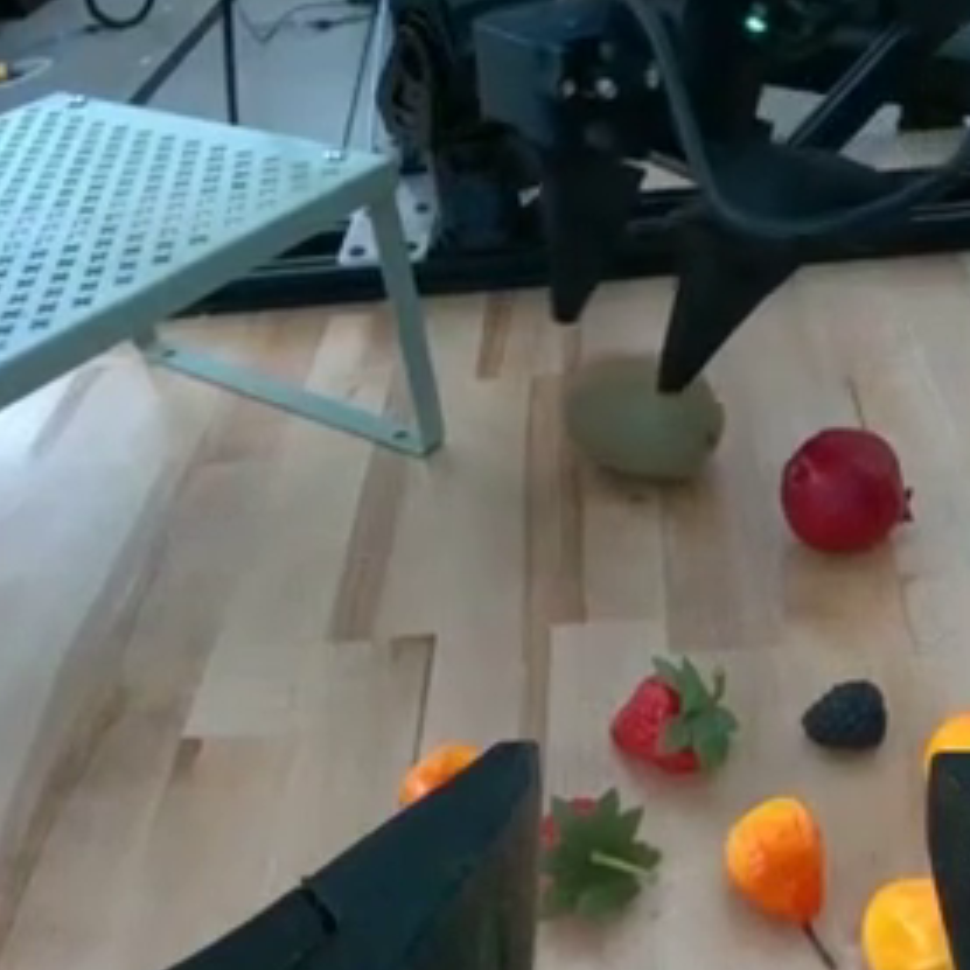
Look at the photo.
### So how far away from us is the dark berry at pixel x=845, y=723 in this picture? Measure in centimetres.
I'd estimate 36.4 cm.

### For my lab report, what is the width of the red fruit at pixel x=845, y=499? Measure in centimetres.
Looks like 4.6 cm.

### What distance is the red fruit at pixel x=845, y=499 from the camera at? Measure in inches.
Its depth is about 16.7 in.

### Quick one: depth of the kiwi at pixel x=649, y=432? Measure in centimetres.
Its depth is about 46.7 cm.

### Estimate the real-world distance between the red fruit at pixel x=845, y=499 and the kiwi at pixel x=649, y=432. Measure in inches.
They're about 3.5 in apart.

